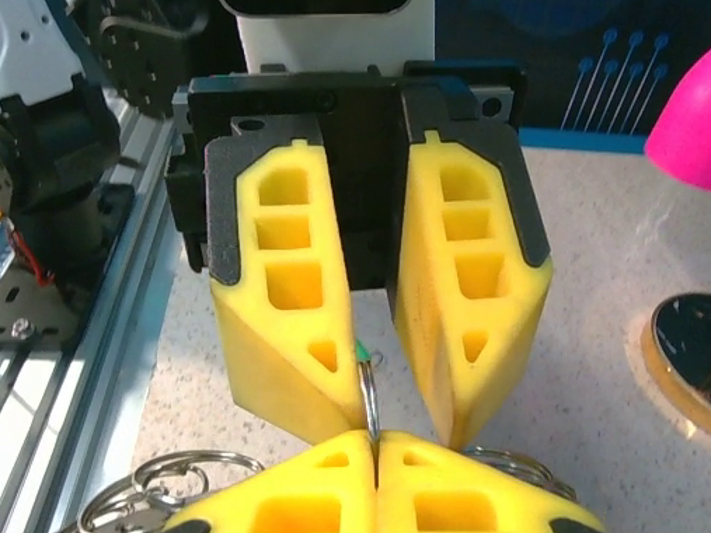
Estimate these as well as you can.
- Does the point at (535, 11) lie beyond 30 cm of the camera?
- yes
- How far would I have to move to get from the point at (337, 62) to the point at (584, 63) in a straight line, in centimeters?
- 67.5 cm
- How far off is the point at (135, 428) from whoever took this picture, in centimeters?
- 35.4 cm
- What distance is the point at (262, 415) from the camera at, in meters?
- 0.110 m
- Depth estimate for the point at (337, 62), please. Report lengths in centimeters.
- 14.8 cm
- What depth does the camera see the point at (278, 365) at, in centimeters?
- 9.8 cm
